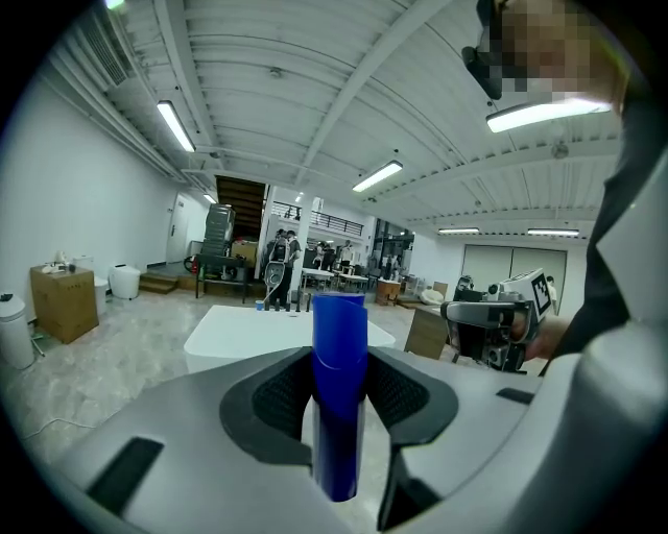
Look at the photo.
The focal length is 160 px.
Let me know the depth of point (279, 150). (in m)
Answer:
I'd say 2.39 meters.
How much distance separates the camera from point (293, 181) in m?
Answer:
I'd say 3.46 meters.
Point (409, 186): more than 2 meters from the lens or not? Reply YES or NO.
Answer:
YES
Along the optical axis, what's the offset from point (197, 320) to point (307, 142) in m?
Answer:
Approximately 0.32 meters.
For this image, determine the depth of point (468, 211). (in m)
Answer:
The depth is 3.18 meters.
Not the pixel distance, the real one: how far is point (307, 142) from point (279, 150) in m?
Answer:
0.64 meters or so.
